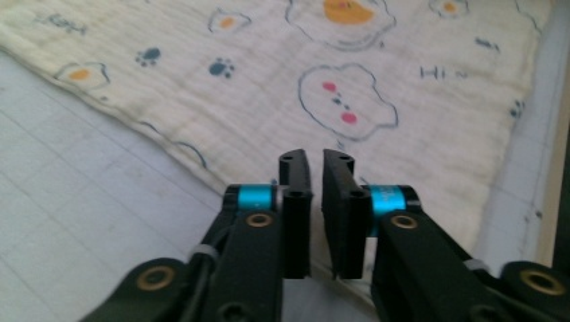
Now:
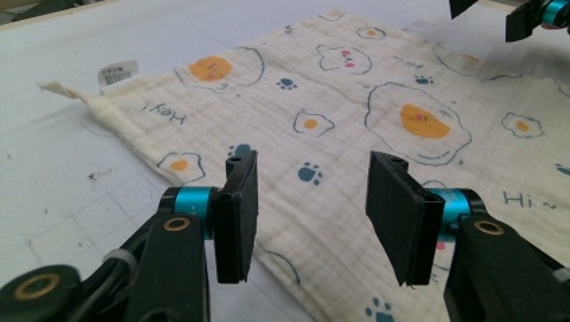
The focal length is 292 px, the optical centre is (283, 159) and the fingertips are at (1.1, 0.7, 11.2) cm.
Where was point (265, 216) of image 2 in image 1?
[173, 112]
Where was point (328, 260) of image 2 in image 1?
[235, 143]
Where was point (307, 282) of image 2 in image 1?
[213, 164]
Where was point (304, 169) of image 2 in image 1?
[216, 65]
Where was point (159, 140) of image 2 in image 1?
[56, 53]
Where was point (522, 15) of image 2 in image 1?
out of view
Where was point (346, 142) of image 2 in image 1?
[263, 36]
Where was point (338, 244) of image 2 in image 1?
[246, 128]
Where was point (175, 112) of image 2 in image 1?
[73, 22]
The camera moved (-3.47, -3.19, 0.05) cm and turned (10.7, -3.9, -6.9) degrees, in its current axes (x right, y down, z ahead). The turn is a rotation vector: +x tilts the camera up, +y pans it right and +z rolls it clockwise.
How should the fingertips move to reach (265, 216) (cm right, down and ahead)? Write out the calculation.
Match in image 1: (173, 112)
Lens distortion: small
With the camera's turn undone = (173, 112) rotated by (-10.7, 3.9, 6.9) degrees = (200, 156)
Shift in x = 200 − 265 = -65 px
Pixels from centre = 200 − 283 = -83 px
Depth = (focal length × move right − pixels from centre × move ahead) / shift = (292 × (-3.47) − (-83) × 0.05) / (-65) = (-1013.24 − (-4.15)) / (-65) = -1009.09 / (-65) = 15.5 cm
Right of the camera = (x − centre x) × depth / focal length = (265 − 283) × 15.5 / 292 = -1.0 cm
Down from the camera = (y − centre y) × depth / focal length = (216 − 159) × 15.5 / 292 = 3.0 cm
Offset = (right, down, depth) − fingertips = (-1.0, 3.0, 15.5) − (1.1, 0.7, 11.2) = (-2.1, 2.3, 4.3) cm
Between the fingers? no
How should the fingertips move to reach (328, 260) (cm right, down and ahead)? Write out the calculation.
Match in image 1: (235, 143)
Lens distortion: small
With the camera's turn undone = (235, 143) rotated by (-10.7, 3.9, 6.9) degrees = (254, 193)
Shift in x = 254 − 328 = -74 px
Pixels from centre = 254 − 283 = -29 px
Depth = (focal length × move right − pixels from centre × move ahead) / shift = (292 × (-3.47) − (-29) × 0.05) / (-74) = (-1013.24 − (-1.45)) / (-74) = -1011.79 / (-74) = 13.7 cm
Right of the camera = (x − centre x) × depth / focal length = (328 − 283) × 13.7 / 292 = 2.1 cm
Down from the camera = (y − centre y) × depth / focal length = (260 − 159) × 13.7 / 292 = 4.7 cm
Offset = (right, down, depth) − fingertips = (2.1, 4.7, 13.7) − (1.1, 0.7, 11.2) = (1.0, 4.0, 2.5) cm
Between the fingers? no
